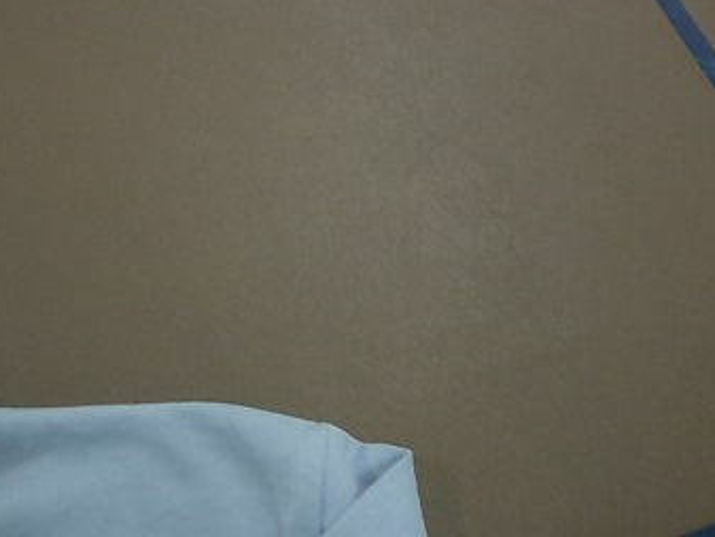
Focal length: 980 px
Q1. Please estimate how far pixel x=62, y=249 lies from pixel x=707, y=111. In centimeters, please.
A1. 27 cm

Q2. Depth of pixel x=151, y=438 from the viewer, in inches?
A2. 14 in

